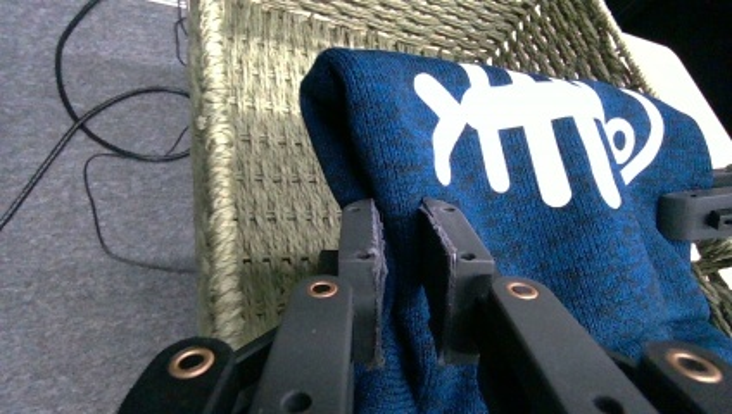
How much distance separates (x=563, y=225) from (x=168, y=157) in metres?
0.89

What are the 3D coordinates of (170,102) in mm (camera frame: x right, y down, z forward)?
(-476, -254, 904)

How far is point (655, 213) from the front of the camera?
18.3cm

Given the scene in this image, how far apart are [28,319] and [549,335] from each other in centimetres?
86.9

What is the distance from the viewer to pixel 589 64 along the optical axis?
0.27m

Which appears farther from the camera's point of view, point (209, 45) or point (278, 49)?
point (278, 49)

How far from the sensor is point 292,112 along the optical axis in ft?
0.82

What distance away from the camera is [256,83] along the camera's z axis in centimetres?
24.9

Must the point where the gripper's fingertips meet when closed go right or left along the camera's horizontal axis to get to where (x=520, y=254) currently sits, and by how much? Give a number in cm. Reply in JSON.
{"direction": "right", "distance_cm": 5.1}

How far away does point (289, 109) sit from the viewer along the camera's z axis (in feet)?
0.82

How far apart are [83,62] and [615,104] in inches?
42.36

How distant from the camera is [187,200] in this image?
0.83 metres

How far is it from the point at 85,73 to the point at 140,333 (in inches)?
24.08

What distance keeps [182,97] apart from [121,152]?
0.20m

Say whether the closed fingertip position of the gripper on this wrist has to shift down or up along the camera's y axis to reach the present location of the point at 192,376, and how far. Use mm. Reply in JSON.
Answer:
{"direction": "down", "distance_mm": 18}

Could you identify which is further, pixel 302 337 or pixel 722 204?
pixel 722 204

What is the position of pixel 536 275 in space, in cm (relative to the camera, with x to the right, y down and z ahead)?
(6.6, 2.7, 14.6)

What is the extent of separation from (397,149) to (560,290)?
9.0cm

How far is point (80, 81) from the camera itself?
845 millimetres

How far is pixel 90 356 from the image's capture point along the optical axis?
663 mm

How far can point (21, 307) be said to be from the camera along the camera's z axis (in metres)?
0.65

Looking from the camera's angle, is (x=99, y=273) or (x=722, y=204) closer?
(x=722, y=204)

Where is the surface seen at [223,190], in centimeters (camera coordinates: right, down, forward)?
(-3.4, -0.4, 8.9)

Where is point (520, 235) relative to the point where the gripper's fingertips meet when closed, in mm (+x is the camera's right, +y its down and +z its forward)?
(52, 4, 37)

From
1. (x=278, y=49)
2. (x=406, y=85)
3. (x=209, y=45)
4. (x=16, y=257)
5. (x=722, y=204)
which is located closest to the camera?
(x=209, y=45)

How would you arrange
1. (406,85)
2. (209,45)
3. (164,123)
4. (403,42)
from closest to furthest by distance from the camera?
1. (209,45)
2. (406,85)
3. (403,42)
4. (164,123)

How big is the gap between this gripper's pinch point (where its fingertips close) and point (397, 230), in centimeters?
0.8
